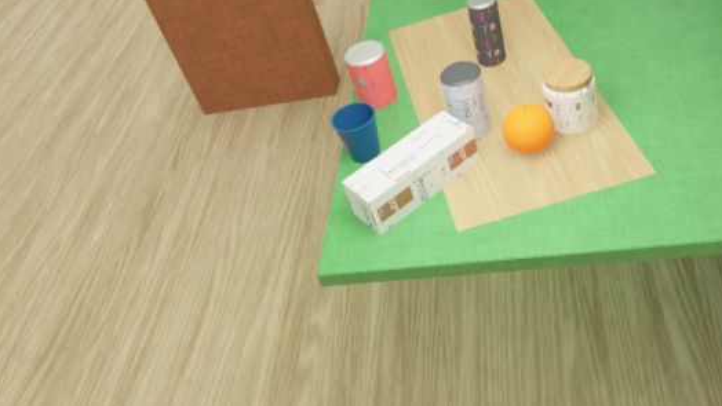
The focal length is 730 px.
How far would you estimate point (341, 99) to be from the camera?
259.1cm

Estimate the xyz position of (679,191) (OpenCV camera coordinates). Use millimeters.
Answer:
(448, -16, 1015)

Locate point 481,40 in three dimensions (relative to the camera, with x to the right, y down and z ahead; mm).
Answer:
(218, -294, 1294)

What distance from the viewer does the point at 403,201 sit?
1.10 m

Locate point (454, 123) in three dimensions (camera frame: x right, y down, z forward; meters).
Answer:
(0.147, -0.126, 1.137)

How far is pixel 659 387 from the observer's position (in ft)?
5.07

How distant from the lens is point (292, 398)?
1.77 metres

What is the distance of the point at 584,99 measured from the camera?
110.1 cm

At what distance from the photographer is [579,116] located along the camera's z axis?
3.674 ft

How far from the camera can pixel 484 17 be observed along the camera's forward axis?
1257mm

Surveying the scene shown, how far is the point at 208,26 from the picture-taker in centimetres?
246.3

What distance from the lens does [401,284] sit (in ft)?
6.31
